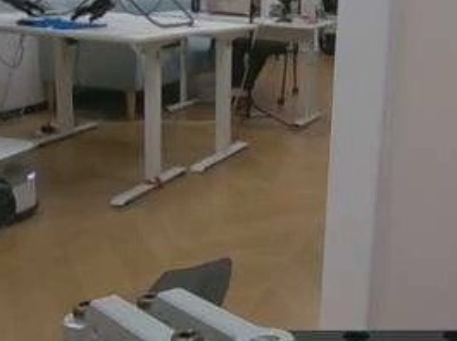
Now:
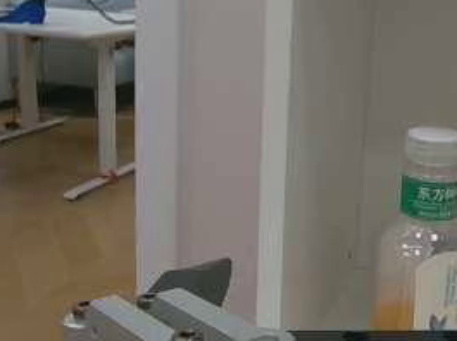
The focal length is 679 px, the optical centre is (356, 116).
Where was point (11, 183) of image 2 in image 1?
[56, 189]
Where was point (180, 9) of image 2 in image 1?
[390, 25]
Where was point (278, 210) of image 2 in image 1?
out of view
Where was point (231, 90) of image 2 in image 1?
[442, 112]
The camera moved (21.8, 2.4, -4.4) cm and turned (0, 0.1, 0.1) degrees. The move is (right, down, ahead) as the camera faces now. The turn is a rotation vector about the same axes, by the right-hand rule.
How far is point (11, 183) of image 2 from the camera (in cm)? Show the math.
In image 1: (56, 189)
Lens distortion: small
With the camera's turn undone = (56, 189) rotated by (0, -0.1, -0.1) degrees = (55, 190)
Disparity in x = 55 - 11 = 44 px
Pixels from centre = 55 - 356 = -301 px
Depth = (focal length * move right - pixels from centre * move ahead) / disparity = (679 * 21.8 - (-301) * (-4.4)) / 44 = (14802.2 - 1324.4) / 44 = 13477.8 / 44 = 306.3 cm
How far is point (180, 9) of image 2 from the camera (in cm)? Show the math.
In image 1: (390, 25)
Lens distortion: small
With the camera's turn undone = (390, 25) rotated by (0, -0.1, -0.1) degrees = (389, 25)
Disparity in x = 389 - 180 = 209 px
Pixels from centre = 389 - 356 = 33 px
Depth = (focal length * move right - pixels from centre * move ahead) / disparity = (679 * 21.8 - 33 * (-4.4)) / 209 = (14802.2 - (-145.2)) / 209 = 14947.4 / 209 = 71.5 cm
